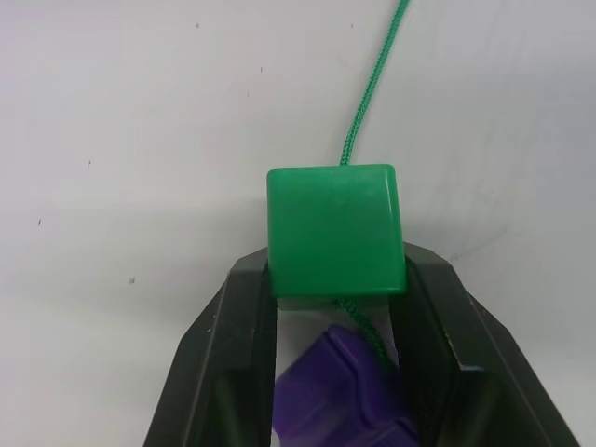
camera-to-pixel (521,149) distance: 10.3 centimetres
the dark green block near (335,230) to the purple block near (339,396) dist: 3.8 centimetres
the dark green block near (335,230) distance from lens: 7.7 centimetres
